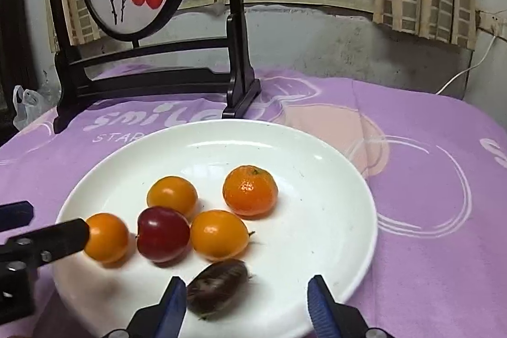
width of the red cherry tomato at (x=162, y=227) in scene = 3.6 cm
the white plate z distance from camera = 21.9 cm
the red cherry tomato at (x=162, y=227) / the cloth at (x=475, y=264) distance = 24.1 cm
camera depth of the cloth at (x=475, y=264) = 16.9 cm
